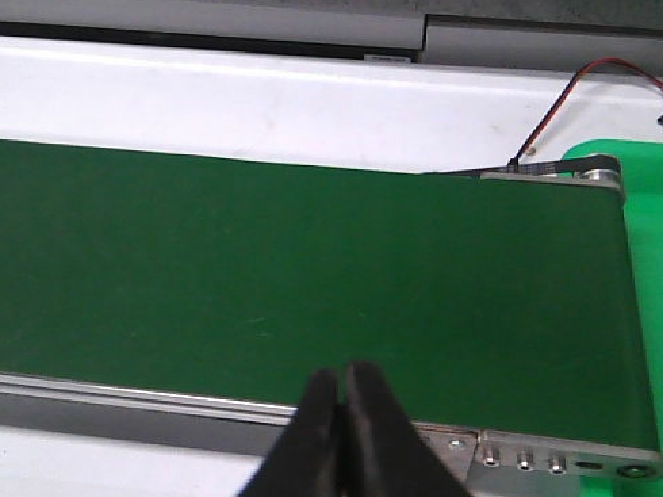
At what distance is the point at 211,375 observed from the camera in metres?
0.313

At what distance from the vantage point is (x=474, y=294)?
0.335 metres

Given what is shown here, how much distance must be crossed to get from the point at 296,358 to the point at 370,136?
0.228m

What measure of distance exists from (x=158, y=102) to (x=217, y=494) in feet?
1.012

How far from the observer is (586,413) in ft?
0.970

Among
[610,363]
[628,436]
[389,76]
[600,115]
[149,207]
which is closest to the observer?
[628,436]

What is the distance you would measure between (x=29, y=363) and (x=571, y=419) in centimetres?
25.0

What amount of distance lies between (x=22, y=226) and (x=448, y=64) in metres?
0.350

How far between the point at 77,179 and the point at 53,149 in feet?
0.102

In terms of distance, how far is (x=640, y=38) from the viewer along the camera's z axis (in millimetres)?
502

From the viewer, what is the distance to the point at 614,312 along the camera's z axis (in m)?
0.326

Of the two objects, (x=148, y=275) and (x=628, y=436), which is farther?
(x=148, y=275)

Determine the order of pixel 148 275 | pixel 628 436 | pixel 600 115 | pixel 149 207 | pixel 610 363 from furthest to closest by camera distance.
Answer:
pixel 600 115, pixel 149 207, pixel 148 275, pixel 610 363, pixel 628 436

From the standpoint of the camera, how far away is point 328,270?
346 mm

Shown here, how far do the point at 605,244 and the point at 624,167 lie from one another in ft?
0.381

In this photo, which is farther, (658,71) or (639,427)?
(658,71)

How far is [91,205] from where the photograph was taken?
1.228 ft

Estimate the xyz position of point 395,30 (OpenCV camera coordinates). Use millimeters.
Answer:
(51, -174, 530)

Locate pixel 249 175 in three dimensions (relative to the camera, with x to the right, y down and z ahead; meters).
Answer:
(-0.047, -0.042, 0.385)

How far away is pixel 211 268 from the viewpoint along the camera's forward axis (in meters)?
0.348

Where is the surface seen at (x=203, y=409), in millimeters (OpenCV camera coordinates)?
(-59, 74, 309)

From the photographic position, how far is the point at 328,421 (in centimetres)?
9.2

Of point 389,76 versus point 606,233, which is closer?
point 606,233
